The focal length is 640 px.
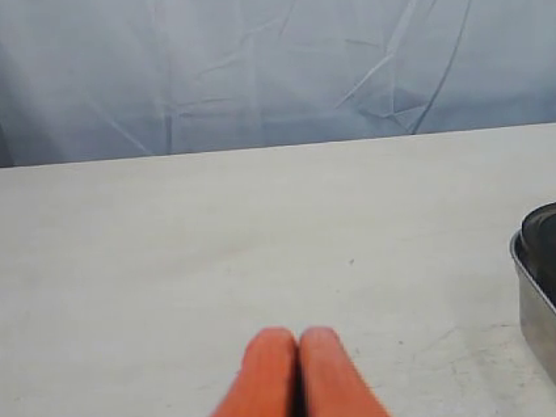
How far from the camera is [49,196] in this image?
0.623 metres

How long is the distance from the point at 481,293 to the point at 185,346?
203 mm

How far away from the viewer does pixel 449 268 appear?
469mm

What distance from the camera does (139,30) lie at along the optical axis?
68.2 cm

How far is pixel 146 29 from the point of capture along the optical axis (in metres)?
0.681

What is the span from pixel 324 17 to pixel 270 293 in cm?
34.7

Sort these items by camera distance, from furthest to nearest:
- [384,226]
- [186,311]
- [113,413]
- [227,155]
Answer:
[227,155]
[384,226]
[186,311]
[113,413]

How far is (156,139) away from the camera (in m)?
0.744

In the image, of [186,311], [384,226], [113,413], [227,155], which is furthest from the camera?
[227,155]

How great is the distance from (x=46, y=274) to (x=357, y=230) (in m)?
0.246

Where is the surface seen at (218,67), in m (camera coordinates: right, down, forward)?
(-0.065, -0.153, 0.703)

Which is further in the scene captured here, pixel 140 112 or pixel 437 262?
pixel 140 112

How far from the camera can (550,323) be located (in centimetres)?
33.3

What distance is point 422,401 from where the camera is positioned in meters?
0.360

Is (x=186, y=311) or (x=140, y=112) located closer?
(x=186, y=311)

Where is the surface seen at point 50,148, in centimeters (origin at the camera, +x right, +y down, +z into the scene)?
(-26.0, -6.8, 74.7)

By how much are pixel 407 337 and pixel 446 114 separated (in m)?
0.396

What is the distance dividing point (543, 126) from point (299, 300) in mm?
384

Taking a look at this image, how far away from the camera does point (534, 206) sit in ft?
1.766

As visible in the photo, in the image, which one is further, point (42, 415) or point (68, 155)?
point (68, 155)

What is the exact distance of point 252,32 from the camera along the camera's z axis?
68.5 centimetres

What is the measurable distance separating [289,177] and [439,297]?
0.223 metres

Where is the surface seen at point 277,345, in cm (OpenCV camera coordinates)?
(0.0, 2.3, 10.7)
